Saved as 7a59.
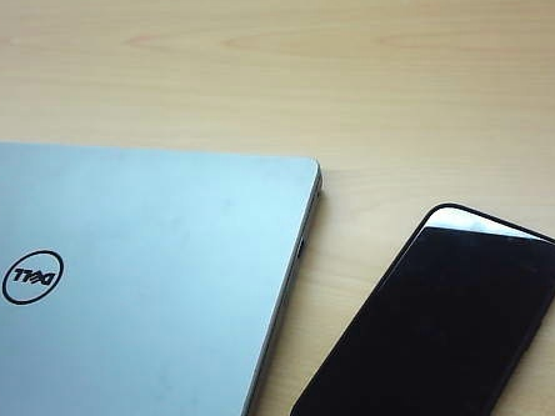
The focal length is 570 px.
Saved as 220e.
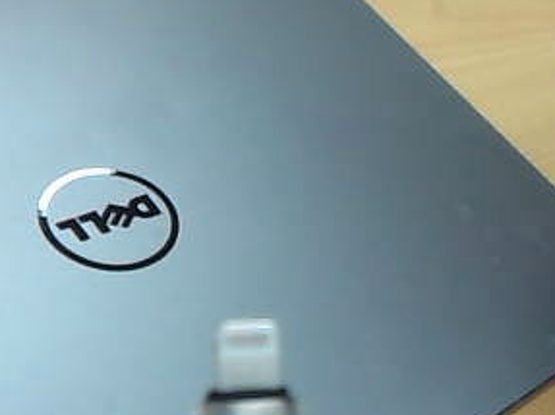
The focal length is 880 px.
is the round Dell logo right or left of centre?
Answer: left
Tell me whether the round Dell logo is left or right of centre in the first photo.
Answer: left
